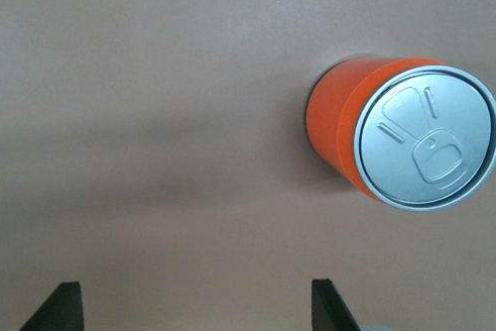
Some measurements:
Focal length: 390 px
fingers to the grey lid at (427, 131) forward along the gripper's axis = 27 centimeters
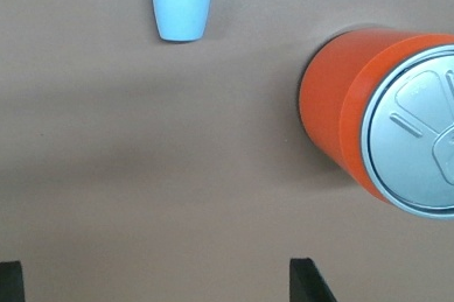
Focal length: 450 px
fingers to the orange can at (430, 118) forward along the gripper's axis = 25 centimeters
